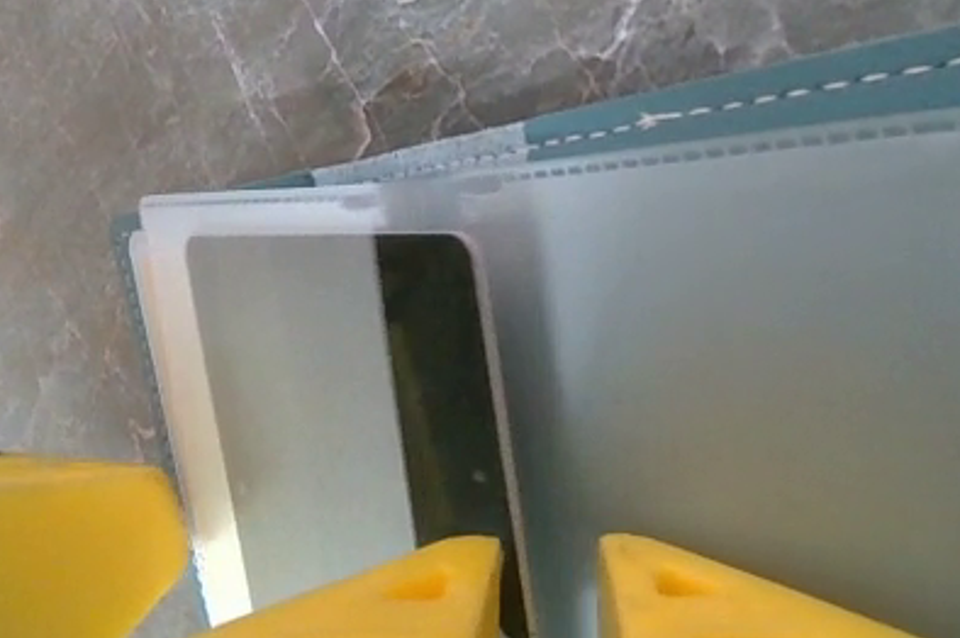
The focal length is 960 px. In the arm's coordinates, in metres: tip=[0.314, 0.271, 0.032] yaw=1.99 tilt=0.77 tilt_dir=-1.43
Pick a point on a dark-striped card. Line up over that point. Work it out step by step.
Dark-striped card: at (442, 376)
Going straight down, the gripper lands at: (567, 568)
Error right in the picture ≈ -0.016 m
Error up in the picture ≈ 0.016 m
Picture right, in the arm's axes = (cos(yaw), sin(yaw)) = (cos(1.99), sin(1.99)) = (-0.407, 0.913)
Picture up, in the arm's axes = (-sin(yaw), cos(yaw)) = (-0.913, -0.407)
Move = error right * picture right + error up * picture up = -0.016 * (-0.407, 0.913) + 0.016 * (-0.913, -0.407) = (-0.008, -0.021) m
Target = tip + move = (0.314, 0.271) + (-0.008, -0.021) = (0.306, 0.250) m
Distance to move = sqrt((-0.008)^2 + (-0.021)^2) = 0.022 m
Lined up already (within 0.02 m)? 0.022 >= 0.02, so no
